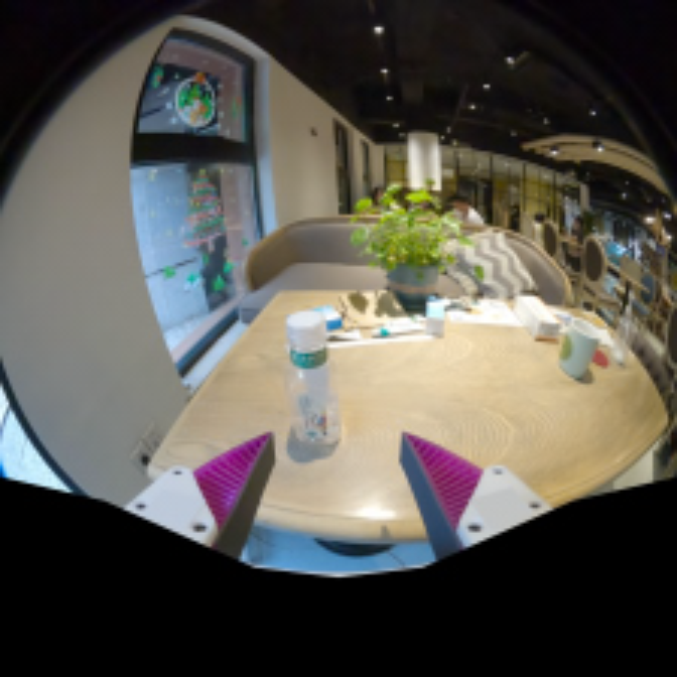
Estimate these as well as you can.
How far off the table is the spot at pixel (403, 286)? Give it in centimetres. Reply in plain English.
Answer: It's 5.8 centimetres up.
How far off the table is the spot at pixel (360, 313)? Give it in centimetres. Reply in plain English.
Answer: It's 2.2 centimetres up.
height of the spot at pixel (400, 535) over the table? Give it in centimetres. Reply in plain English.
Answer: Its height is 0.0 centimetres.
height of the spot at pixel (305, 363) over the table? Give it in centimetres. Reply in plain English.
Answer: Its height is 11.9 centimetres.
